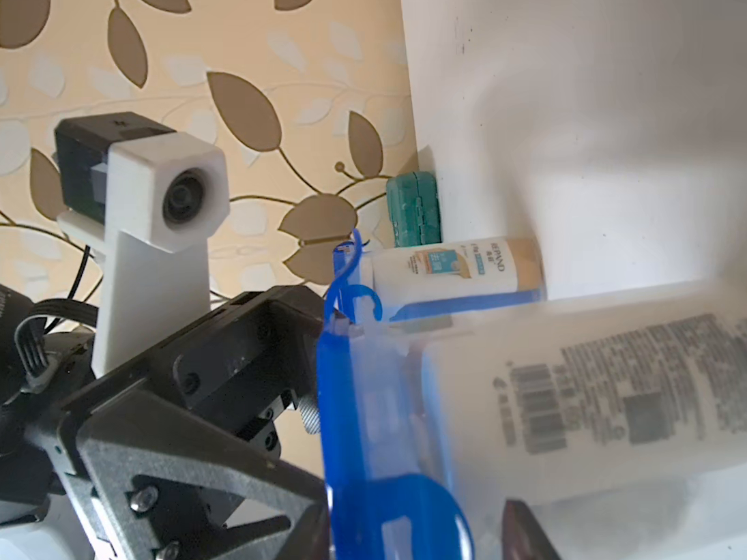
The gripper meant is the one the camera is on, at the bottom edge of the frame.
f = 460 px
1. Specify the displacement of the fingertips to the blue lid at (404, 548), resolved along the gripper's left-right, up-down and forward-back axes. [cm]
left 0.1cm, down 0.6cm, forward 0.0cm
